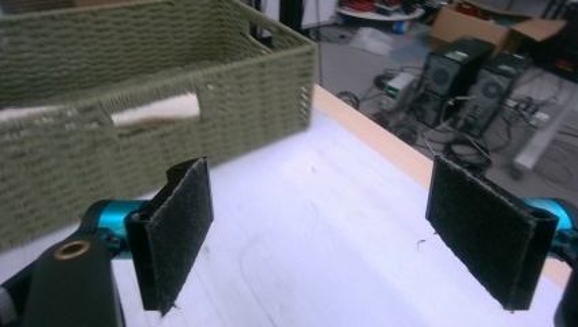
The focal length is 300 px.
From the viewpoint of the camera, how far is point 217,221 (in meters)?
0.30

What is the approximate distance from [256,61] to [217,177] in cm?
13.9

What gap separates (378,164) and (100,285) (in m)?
0.36

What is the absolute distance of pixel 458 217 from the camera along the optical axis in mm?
84

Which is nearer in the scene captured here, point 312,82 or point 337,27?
point 312,82

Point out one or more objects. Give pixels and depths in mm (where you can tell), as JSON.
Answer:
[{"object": "basket", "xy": [137, 102], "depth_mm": 264}, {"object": "cloth", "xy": [158, 108]}]

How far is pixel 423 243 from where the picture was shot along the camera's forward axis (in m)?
0.30

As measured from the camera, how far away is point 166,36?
483 mm

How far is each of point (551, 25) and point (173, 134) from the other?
269.1 cm

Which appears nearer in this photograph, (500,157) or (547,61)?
(500,157)

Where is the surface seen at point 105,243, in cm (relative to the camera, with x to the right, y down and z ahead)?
(-3.8, 1.7, 6.1)

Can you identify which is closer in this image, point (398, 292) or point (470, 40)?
point (398, 292)

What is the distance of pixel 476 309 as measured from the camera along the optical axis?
25.2 centimetres

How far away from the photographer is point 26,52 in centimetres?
39.1

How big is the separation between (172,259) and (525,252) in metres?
0.08

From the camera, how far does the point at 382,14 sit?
2557 mm

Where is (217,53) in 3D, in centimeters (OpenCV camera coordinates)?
(-13.3, -20.5, 55.4)

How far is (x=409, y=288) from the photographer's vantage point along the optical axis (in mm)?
264
